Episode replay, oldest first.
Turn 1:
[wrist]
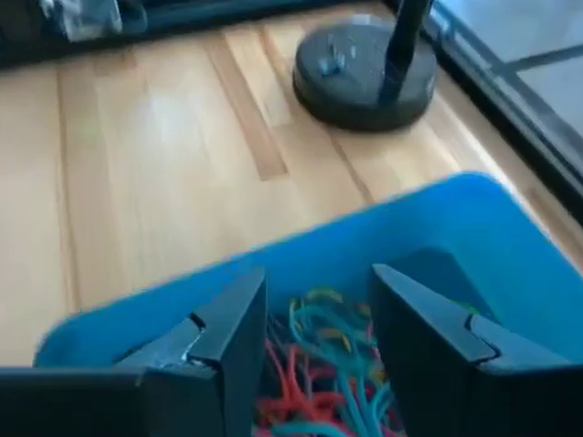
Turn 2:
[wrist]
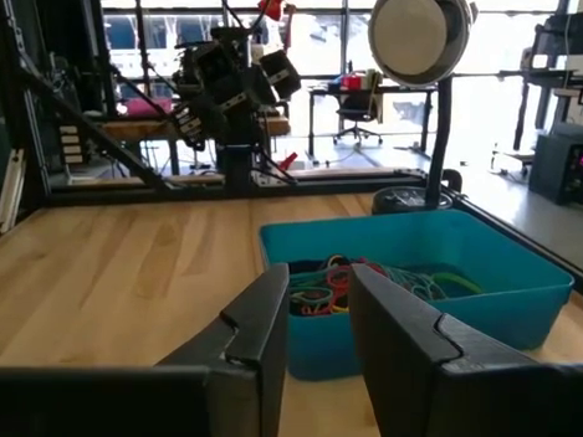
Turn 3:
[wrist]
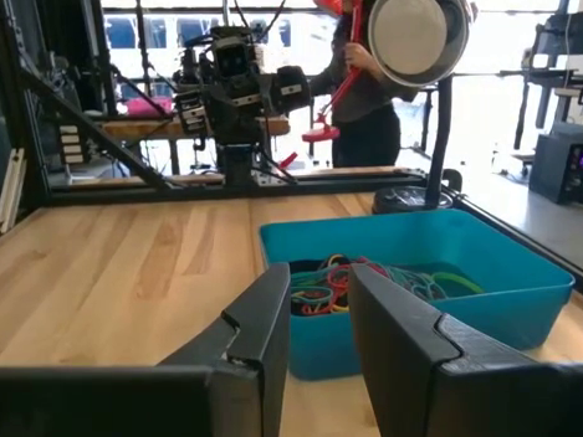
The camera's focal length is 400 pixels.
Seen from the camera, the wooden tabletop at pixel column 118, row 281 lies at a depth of 0.475 m.
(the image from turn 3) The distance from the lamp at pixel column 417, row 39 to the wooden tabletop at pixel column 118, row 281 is 0.462 m.
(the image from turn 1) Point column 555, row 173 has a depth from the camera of 0.312 m.
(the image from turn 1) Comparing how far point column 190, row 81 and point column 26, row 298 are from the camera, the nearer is point column 26, row 298.
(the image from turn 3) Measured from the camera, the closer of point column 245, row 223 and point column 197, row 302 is point column 197, row 302.
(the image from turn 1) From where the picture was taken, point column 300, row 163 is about 0.326 m away.
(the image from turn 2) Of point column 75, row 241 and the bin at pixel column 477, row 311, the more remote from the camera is point column 75, row 241.
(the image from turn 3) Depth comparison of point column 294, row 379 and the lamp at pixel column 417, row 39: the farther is the lamp at pixel column 417, row 39.
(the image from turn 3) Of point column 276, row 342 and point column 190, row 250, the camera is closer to point column 276, row 342.
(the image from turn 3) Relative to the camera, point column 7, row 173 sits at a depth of 0.660 m.
